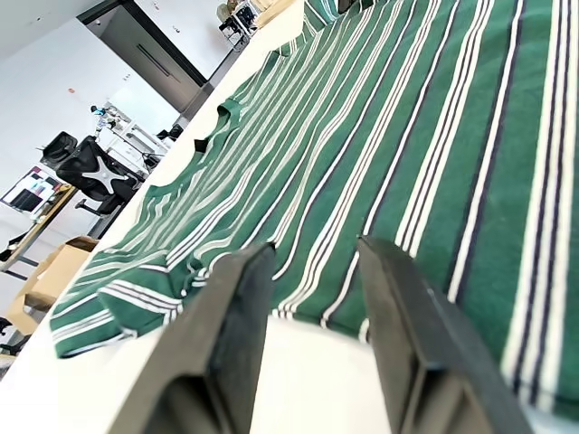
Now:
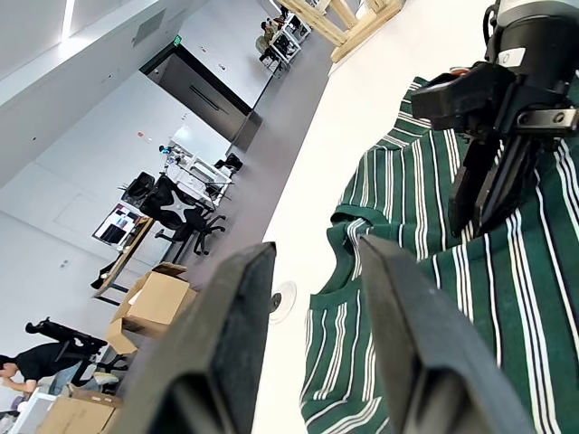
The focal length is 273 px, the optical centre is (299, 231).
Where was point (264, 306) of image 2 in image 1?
on the gripper
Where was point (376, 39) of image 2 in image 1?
[297, 10]
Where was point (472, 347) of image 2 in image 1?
on the gripper
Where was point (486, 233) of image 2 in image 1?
moved
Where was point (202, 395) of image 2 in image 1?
on the gripper
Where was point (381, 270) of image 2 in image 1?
on the gripper
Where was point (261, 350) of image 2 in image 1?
on the gripper
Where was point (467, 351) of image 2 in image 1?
on the gripper
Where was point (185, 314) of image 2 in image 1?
on the gripper
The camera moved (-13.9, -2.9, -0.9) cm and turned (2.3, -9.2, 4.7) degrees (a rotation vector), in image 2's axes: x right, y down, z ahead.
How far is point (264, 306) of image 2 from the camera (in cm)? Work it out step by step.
Same point in image 1: it moves with the camera, so can't triangulate
Depth: about 8.0 cm
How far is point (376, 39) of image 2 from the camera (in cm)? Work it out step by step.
Same point in image 1: (297, 10)
Lens distortion: small
With the camera's turn undone = (297, 10) rotated by (-2.3, 9.2, -4.7) degrees = (323, 25)
Shift in x = 323 - 376 = -53 px
Pixels from centre = 323 - 299 = 24 px
Depth = (focal length * move right - pixels from centre * move ahead) / shift = (273 * (-13.9) - 24 * (-0.9)) / (-53) = (-3794.7 - (-21.6)) / (-53) = -3773.1 / (-53) = 71.2 cm
